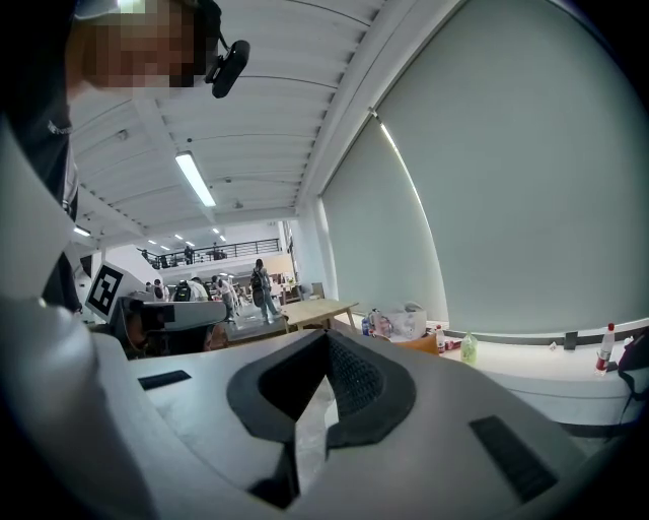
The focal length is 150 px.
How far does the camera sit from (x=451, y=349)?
2.558ft

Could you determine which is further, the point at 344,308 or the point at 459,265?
the point at 344,308

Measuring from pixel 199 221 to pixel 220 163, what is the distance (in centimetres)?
182.7

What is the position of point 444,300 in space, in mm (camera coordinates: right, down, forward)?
(936, 337, 990)

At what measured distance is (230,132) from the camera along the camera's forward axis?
1.331 meters

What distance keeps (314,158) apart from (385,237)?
5.023 ft

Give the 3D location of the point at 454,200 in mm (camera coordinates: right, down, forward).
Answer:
(825, -353, 766)

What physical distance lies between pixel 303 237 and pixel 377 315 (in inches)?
98.43

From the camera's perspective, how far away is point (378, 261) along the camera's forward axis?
5.379ft

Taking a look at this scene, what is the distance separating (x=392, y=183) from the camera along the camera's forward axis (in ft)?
4.089

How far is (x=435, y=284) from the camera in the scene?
104.5 cm

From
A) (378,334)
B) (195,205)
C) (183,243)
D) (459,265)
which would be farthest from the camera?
(183,243)

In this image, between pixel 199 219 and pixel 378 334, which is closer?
pixel 378 334

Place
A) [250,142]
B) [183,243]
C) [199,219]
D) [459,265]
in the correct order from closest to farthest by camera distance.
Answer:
[459,265]
[250,142]
[199,219]
[183,243]

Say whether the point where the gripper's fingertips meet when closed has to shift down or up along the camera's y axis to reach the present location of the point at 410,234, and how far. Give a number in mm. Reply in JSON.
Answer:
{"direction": "up", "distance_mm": 244}

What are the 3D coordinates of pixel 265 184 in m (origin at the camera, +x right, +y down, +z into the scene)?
(-1.054, -1.300, 2.521)

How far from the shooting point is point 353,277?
7.200ft

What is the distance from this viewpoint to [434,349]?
2.140ft

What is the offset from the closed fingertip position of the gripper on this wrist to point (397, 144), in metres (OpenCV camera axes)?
(0.621, -0.992, 0.947)

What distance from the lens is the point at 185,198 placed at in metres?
2.128

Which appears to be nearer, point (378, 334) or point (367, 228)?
point (378, 334)

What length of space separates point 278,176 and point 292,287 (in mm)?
2637

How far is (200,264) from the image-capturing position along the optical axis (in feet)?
14.695

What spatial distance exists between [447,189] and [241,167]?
2492 millimetres

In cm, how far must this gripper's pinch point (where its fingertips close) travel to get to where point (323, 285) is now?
266.1

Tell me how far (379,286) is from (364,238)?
0.601 m

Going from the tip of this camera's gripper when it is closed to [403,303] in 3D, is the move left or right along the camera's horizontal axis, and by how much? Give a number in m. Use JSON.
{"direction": "right", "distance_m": 0.790}
